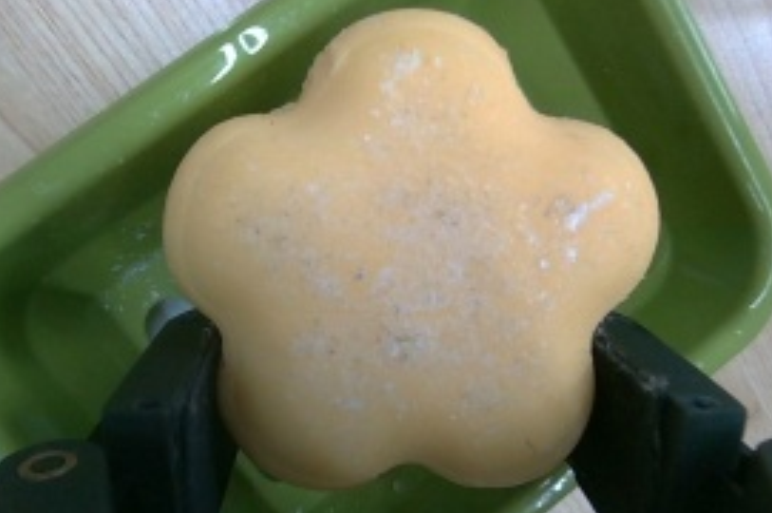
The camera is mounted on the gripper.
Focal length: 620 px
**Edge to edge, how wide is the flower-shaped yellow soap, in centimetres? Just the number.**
4.9

